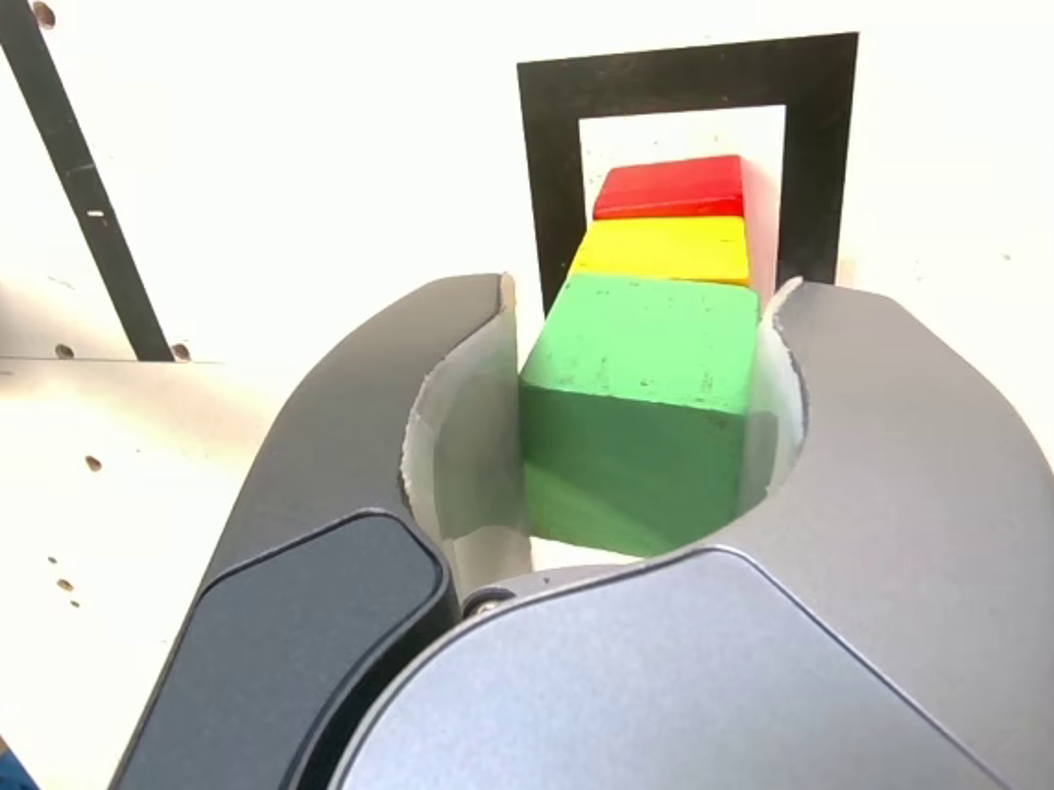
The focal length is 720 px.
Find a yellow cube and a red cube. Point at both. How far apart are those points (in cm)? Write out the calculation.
Yellow cube: at (659, 250), depth ≈ 17.6 cm
Red cube: at (672, 187), depth ≈ 20.3 cm
Gap across the image ≈ 2.3 cm
Depth gap = 20.3 − 17.6 = 2.7 cm
Straight-line distance = √(gap across the image² + depth gap²) = √(2.3² + 2.7²) = 3.5 cm
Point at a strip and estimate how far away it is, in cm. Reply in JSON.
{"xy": [69, 163], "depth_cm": 27.9}
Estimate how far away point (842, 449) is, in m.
0.07
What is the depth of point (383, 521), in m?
0.07
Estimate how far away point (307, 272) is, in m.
0.28
